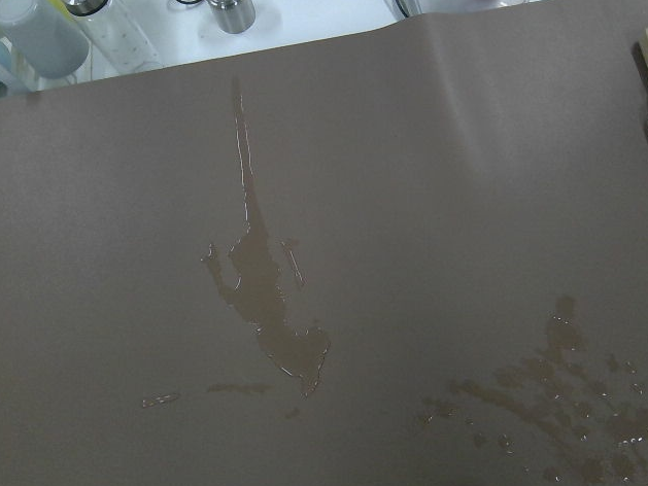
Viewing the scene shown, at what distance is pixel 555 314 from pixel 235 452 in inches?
12.35

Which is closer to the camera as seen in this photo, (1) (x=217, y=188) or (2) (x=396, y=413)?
(2) (x=396, y=413)

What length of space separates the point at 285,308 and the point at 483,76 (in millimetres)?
315

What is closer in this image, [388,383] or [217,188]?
[388,383]

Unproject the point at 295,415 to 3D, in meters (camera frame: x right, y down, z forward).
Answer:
(-0.026, 0.156, 0.432)

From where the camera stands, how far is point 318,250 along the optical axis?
1.546 ft

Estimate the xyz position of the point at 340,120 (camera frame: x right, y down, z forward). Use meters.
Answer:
(0.017, -0.129, 0.507)

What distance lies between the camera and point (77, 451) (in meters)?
0.443

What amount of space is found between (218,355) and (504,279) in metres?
0.277

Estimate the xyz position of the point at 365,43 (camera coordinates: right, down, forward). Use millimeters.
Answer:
(45, -219, 527)

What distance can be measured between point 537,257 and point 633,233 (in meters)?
0.091

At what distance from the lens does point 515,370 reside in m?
0.422

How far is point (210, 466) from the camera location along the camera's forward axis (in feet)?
1.402

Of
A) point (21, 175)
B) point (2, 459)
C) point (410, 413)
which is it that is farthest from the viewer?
point (21, 175)

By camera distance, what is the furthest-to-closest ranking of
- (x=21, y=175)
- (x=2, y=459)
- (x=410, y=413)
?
(x=21, y=175) → (x=2, y=459) → (x=410, y=413)

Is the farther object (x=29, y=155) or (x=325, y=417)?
(x=29, y=155)

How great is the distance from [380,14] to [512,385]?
1.647 feet

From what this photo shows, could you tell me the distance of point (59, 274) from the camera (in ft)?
1.622

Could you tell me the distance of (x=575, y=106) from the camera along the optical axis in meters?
0.483

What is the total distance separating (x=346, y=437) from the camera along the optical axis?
16.61 inches

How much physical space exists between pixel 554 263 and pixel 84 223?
472 mm

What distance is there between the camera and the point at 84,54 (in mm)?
591

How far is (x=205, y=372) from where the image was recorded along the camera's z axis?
451mm
